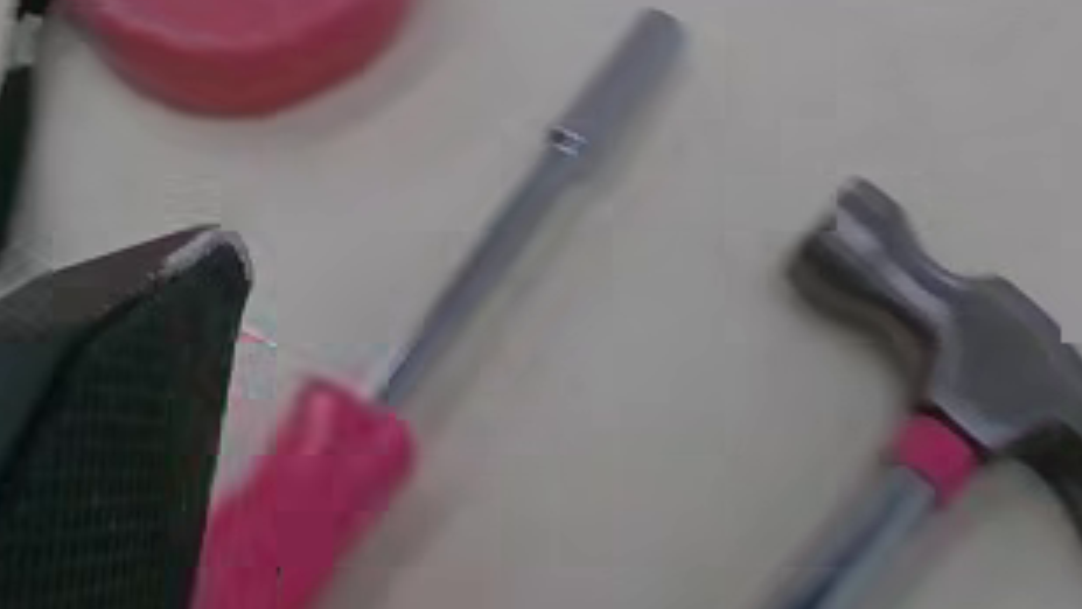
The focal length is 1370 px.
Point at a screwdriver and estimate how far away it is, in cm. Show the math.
Position in the image: (337, 463)
Edges: (303, 385), (415, 457)
Size in pixels = sqrt((415 - 303)**2 + (457 - 385)**2) = 133 px
Actual size ~ 1.8 cm
Depth = focal length * actual size / size in pixels = 1370 * 1.8 / 133 = 18.5 cm
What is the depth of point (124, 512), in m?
0.076
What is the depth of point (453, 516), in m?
0.190
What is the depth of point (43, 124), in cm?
21.2
